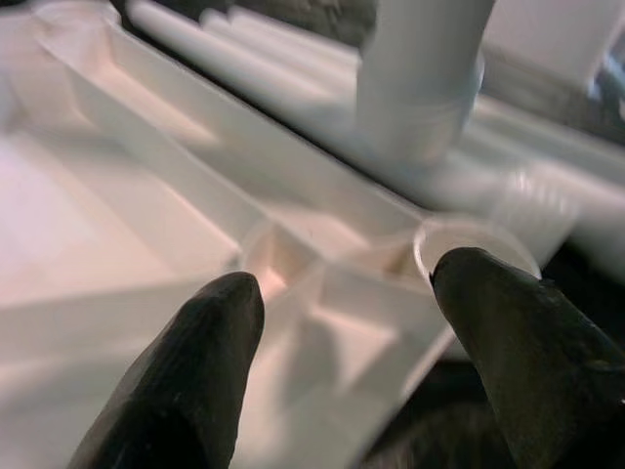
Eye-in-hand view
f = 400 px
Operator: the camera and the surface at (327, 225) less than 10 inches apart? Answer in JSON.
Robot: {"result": true}
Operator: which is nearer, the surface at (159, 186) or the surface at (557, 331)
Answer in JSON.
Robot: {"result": "surface at (557, 331)"}
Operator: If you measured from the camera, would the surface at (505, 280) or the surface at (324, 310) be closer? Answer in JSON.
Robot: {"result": "surface at (505, 280)"}
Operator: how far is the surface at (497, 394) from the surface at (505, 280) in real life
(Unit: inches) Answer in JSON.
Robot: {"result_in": 0.8}
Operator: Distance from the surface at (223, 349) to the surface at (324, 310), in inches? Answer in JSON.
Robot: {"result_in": 3.7}
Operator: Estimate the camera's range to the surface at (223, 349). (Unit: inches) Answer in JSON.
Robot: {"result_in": 2.8}
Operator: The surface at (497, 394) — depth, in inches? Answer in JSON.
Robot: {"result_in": 2.8}
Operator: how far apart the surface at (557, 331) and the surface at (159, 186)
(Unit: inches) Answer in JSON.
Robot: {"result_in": 7.5}
